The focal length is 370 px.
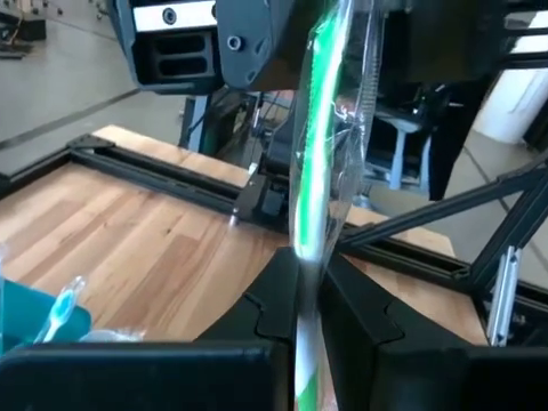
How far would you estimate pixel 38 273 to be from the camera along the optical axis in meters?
0.43

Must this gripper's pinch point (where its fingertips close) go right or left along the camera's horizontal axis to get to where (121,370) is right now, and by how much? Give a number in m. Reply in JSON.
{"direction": "left", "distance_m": 0.024}

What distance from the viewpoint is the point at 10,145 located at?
2200mm

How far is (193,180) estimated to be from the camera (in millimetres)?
681

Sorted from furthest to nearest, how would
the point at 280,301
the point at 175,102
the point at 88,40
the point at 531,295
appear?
the point at 88,40
the point at 175,102
the point at 531,295
the point at 280,301

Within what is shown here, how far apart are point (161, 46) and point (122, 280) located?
1.199 feet

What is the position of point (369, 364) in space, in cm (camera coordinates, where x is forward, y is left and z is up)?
(6.1, -1.6, -2.7)

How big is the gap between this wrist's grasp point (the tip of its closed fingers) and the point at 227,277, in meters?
0.42

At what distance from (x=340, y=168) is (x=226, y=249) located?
0.48m

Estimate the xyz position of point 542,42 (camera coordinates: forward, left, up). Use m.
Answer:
(0.148, -0.108, 0.066)

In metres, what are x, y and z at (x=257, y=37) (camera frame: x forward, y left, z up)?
(0.137, 0.006, 0.063)

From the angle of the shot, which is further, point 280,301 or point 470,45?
point 470,45

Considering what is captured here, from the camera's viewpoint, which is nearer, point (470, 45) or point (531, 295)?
point (470, 45)

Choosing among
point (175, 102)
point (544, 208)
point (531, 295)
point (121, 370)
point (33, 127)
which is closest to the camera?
point (121, 370)

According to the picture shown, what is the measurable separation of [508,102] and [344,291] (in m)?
4.79

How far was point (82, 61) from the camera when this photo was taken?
3.83m

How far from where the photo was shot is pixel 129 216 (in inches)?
22.45

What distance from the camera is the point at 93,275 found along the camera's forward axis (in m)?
0.45

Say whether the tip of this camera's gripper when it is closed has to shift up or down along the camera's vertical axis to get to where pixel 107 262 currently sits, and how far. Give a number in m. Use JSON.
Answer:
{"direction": "down", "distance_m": 0.054}

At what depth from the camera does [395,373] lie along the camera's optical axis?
5.1 cm

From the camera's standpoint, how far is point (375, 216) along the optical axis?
0.75m

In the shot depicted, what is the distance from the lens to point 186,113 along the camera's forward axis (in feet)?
6.88

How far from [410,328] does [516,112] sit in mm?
4821

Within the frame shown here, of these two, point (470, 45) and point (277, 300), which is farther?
point (470, 45)

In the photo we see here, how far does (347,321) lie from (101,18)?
5.82 metres

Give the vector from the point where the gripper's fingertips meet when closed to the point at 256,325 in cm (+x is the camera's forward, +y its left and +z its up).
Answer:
(-4.6, 1.3, -0.1)
